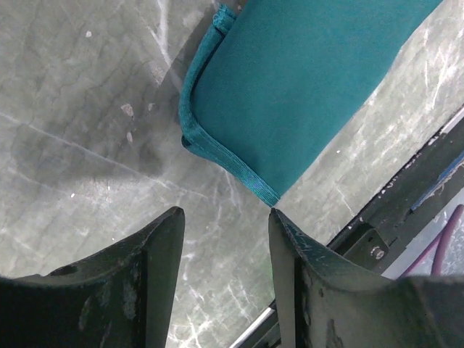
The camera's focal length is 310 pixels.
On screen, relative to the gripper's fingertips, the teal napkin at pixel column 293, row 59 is higher.
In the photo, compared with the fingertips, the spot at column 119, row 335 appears lower.
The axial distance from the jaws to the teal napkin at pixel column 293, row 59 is 5 cm.
